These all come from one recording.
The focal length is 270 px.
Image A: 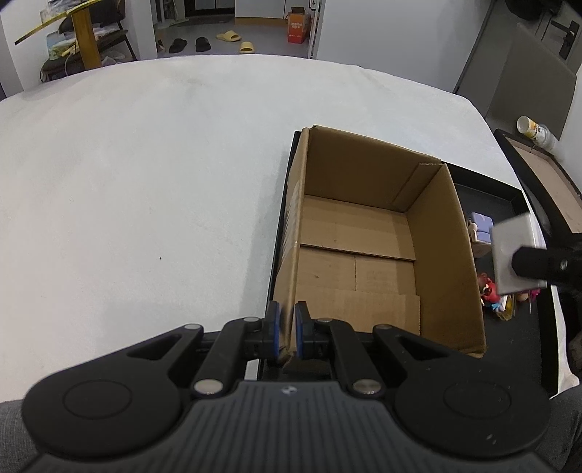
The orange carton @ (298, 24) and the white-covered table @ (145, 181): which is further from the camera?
the orange carton
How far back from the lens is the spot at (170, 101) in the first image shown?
424mm
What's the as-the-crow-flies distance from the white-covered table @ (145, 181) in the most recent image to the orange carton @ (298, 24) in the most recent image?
2009mm
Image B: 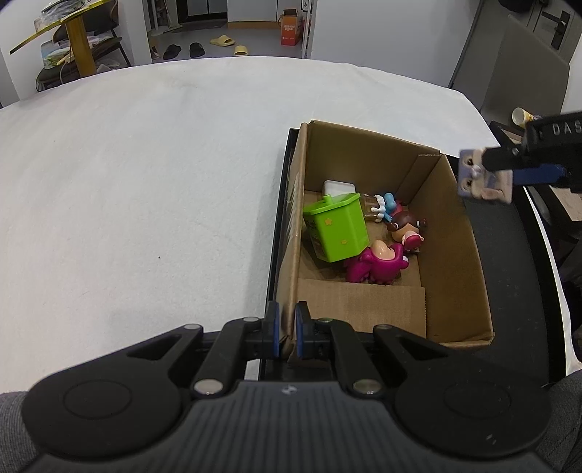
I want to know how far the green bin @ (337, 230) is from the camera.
220mm
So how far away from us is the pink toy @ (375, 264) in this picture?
239mm
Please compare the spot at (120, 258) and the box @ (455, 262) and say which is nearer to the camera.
the box @ (455, 262)
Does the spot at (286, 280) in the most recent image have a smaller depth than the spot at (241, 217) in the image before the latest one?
yes
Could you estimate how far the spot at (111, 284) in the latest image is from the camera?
246mm
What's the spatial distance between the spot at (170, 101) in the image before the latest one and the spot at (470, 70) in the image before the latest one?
1639mm
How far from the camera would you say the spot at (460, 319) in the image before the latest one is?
186mm
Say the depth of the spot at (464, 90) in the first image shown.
1179mm
